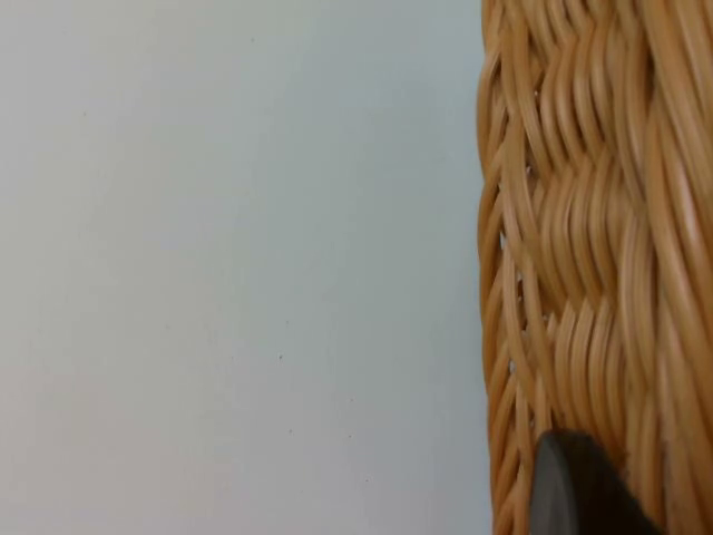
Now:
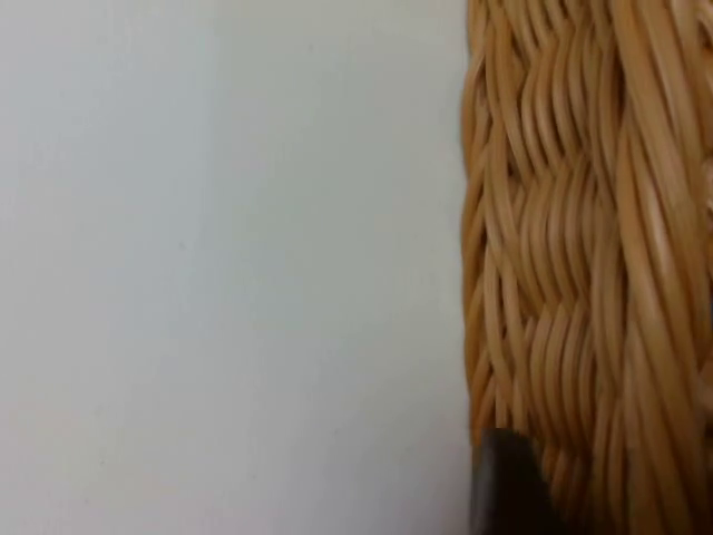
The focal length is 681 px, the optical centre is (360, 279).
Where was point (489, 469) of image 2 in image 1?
on the gripper
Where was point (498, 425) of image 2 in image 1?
on the gripper
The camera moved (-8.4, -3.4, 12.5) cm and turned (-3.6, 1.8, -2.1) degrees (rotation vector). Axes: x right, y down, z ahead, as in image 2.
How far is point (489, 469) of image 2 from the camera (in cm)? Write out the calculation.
Match in image 1: it moves with the camera, so can't triangulate
Depth by eye ≈ 10.2 cm
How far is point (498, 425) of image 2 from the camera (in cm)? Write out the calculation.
Match in image 1: it moves with the camera, so can't triangulate
Depth by eye ≈ 12.3 cm
